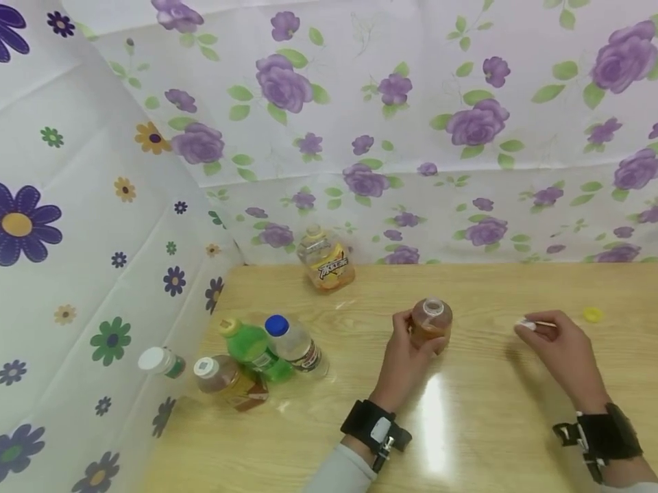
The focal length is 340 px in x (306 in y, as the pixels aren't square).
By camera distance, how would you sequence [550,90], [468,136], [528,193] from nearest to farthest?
[550,90] → [468,136] → [528,193]

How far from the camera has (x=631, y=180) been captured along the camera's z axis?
0.517m

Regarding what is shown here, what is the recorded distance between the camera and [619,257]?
2.169ft

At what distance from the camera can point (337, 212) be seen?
2.256ft

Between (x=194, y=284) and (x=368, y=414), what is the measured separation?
45.1 cm

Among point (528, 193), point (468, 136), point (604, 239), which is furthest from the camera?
point (604, 239)

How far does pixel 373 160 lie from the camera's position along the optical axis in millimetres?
573

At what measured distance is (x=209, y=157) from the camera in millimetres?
606

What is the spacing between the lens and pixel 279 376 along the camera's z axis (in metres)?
0.656

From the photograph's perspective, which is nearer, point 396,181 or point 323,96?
point 323,96

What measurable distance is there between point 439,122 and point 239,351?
0.500 m

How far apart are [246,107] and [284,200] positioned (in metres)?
0.203

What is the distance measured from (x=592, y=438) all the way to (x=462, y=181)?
1.456 ft

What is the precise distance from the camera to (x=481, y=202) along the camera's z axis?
605 mm

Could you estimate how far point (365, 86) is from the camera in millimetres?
477

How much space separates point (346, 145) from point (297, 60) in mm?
150

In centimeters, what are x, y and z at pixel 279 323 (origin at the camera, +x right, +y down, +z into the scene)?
(-6.9, 11.9, 48.0)

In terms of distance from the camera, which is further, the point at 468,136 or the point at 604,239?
the point at 604,239

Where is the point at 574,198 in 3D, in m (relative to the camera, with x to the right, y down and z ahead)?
(0.436, -0.095, 0.555)

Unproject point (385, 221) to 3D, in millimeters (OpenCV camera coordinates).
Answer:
(118, -57, 690)

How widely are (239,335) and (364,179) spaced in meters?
0.363

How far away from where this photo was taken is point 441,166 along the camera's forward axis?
559 mm

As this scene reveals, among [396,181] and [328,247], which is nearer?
[396,181]
